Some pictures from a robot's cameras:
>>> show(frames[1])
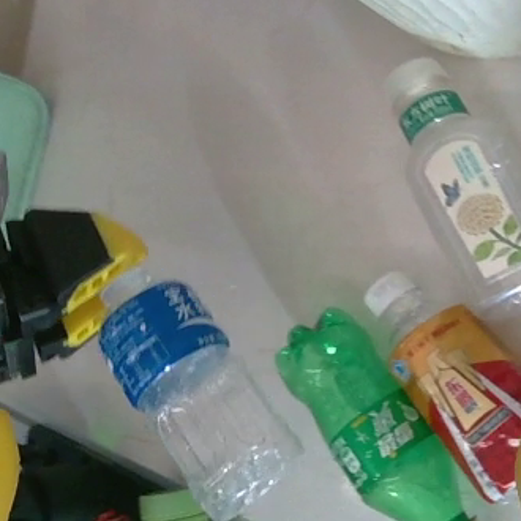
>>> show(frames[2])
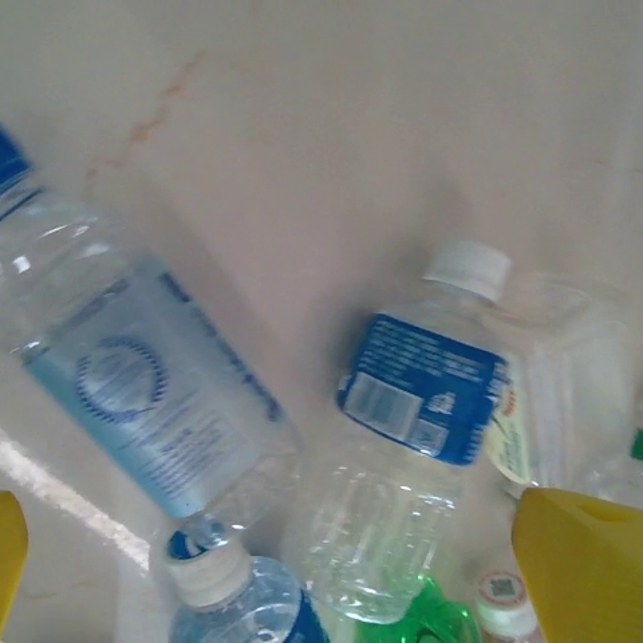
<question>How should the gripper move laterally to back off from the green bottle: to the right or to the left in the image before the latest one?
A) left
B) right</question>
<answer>A</answer>
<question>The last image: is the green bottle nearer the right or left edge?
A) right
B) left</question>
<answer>A</answer>
